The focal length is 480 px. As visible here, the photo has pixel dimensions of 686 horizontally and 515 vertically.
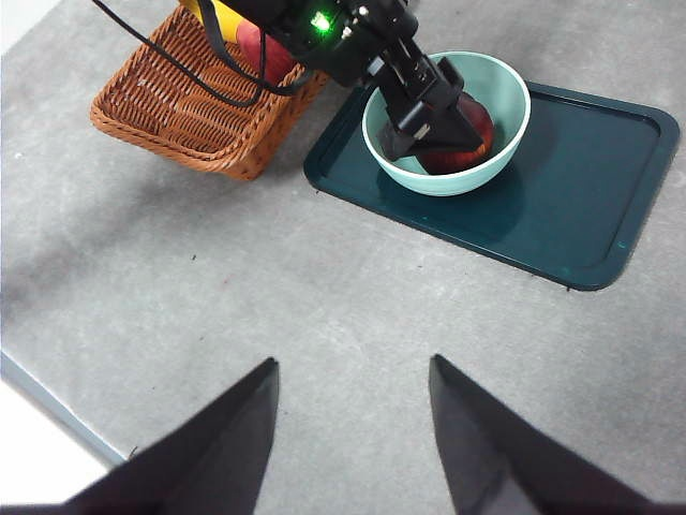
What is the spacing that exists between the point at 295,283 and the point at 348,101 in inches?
7.48

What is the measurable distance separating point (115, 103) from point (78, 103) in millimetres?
140

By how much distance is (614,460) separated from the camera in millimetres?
280

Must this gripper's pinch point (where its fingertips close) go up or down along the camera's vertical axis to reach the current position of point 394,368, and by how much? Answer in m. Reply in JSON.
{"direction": "down", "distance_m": 0.049}

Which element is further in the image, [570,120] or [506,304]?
[570,120]

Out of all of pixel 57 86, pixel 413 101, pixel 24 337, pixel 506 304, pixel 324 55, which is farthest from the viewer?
pixel 57 86

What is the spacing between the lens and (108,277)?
436 mm

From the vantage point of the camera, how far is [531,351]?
0.320 m

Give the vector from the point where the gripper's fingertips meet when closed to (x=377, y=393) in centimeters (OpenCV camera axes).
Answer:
(1.7, 6.4, 20.8)

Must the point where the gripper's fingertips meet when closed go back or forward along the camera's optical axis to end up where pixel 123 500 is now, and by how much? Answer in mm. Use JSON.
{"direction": "back", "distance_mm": 56}

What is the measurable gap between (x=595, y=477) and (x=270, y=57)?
16.97 inches

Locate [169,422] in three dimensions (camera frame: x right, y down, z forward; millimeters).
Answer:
(-133, 122, 356)

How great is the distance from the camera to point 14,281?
0.460m

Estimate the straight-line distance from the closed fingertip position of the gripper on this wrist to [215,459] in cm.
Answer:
4.8

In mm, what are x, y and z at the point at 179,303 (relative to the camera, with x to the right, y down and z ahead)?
(-143, 39, 404)

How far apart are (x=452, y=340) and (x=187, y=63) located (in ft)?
1.299

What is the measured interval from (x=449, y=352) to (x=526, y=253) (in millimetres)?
91

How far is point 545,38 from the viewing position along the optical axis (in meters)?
0.445

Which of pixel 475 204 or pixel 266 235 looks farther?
pixel 266 235

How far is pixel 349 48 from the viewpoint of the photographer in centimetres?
28.9

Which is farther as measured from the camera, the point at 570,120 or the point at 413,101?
the point at 570,120

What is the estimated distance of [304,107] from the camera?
468 millimetres

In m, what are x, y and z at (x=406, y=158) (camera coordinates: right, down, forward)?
(0.044, -0.078, 0.387)

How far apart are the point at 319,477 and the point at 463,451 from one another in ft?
0.816

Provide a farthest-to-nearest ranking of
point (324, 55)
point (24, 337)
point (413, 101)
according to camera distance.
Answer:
point (24, 337)
point (413, 101)
point (324, 55)

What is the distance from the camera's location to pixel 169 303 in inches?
16.00

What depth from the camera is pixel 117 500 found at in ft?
0.220
